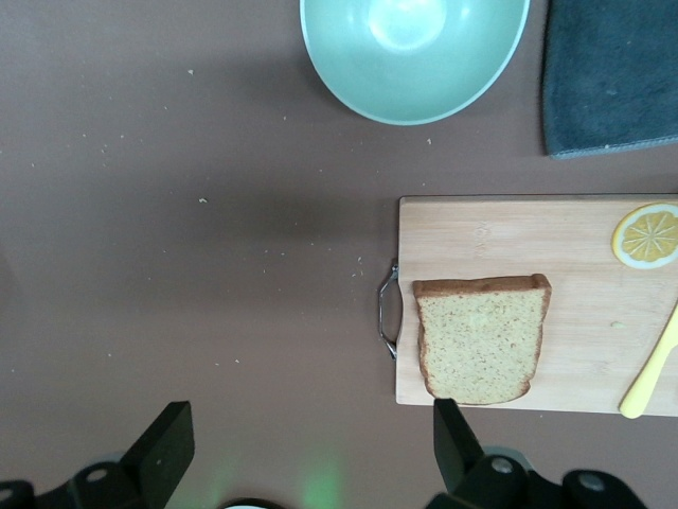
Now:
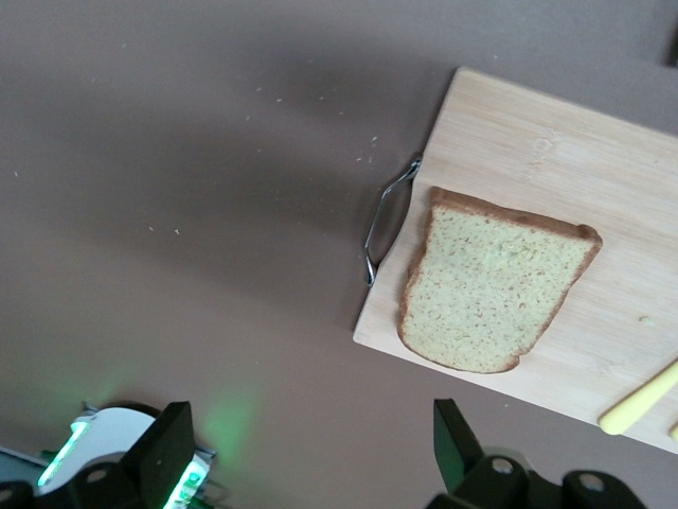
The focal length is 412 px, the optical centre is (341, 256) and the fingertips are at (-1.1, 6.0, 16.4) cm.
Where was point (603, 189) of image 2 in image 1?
[537, 247]
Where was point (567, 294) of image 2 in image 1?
[543, 327]
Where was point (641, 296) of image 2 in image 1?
[603, 309]
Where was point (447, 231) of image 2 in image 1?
[434, 312]
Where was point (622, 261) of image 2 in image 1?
[576, 289]
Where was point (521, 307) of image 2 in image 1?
[512, 346]
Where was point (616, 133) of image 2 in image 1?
[528, 210]
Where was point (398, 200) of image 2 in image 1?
[393, 296]
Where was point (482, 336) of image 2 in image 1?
[493, 375]
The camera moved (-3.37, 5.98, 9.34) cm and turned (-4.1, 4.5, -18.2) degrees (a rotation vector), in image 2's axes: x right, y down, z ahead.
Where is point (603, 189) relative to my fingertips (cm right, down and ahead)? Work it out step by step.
In image 1: (537, 247)
Lens distortion: small
With the camera's turn undone = (537, 247) rotated by (4.1, -4.5, 18.2) degrees = (497, 273)
Shift in x = 497 - 603 = -106 px
Pixels from centre = 497 - 341 = 156 px
Depth = (focal length · move right - pixels from centre · move ahead) / shift = (412 · (-3.37) - 156 · 9.34) / (-106) = (-1388.44 - 1457.04) / (-106) = -2845.48 / (-106) = 26.8 cm
Right of the camera ≈ 17.2 cm
Down from the camera ≈ -4.4 cm
Offset = (right, down, depth) - fingertips = (17.2, -4.4, 26.8) - (-1.1, 6.0, 16.4) = (18.3, -10.4, 10.4) cm
Between the fingers? no
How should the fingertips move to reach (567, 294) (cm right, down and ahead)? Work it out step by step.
In image 1: (543, 327)
Lens distortion: small
With the camera's turn undone = (543, 327) rotated by (4.1, -4.5, 18.2) degrees = (476, 347)
Shift in x = 476 - 567 = -91 px
Pixels from centre = 476 - 341 = 135 px
Depth = (focal length · move right - pixels from centre · move ahead) / shift = (412 · (-3.37) - 135 · 9.34) / (-91) = (-1388.44 - 1260.9) / (-91) = -2649.34 / (-91) = 29.1 cm
Right of the camera = (x - centre x) · depth / focal length = (567 - 341) · 29.1 / 412 = 16.0 cm
Down from the camera = (y - centre y) · depth / focal length = (294 - 256) · 29.1 / 412 = 2.7 cm
Offset = (right, down, depth) - fingertips = (16.0, 2.7, 29.1) - (-1.1, 6.0, 16.4) = (17.1, -3.3, 12.7) cm
Between the fingers? no
